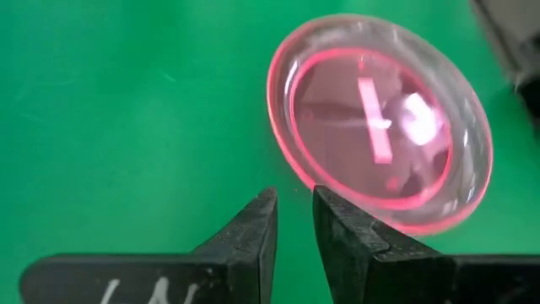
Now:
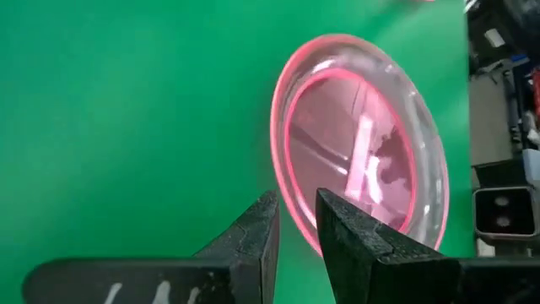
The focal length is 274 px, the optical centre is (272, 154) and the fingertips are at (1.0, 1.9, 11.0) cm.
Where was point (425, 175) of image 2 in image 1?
[450, 102]
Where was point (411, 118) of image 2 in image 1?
[410, 60]
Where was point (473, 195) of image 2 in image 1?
[516, 90]
